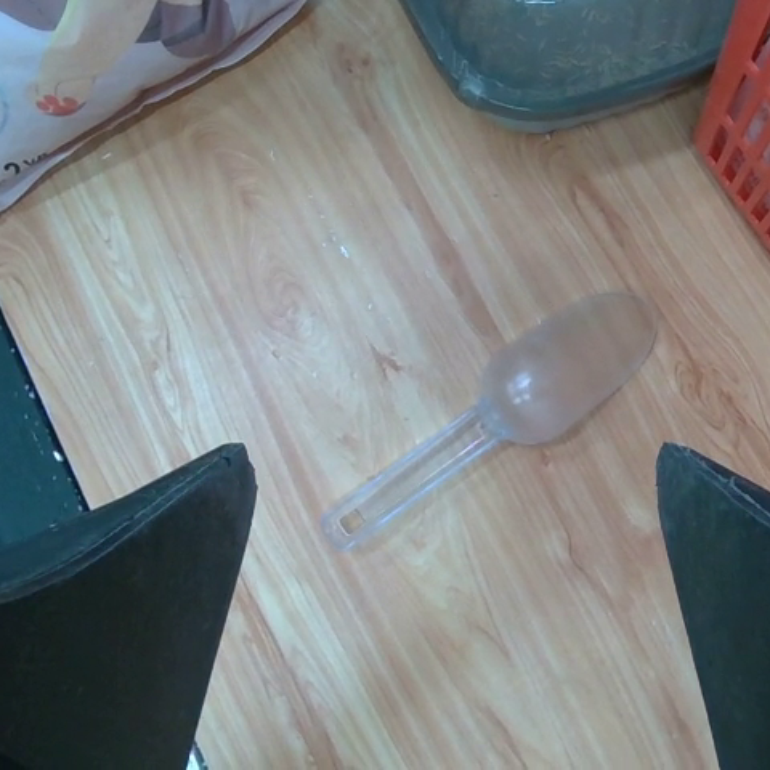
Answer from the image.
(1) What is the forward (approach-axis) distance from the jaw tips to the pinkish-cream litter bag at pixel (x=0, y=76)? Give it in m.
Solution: ~0.277 m
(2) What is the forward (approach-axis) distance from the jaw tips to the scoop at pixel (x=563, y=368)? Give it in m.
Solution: ~0.182 m
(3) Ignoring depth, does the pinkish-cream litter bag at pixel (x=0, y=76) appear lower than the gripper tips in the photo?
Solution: no
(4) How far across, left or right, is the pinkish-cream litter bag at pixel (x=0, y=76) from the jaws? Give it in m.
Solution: left by 0.239 m
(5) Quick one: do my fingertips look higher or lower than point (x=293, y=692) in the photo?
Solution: higher
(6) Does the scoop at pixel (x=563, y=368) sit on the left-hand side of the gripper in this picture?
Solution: no
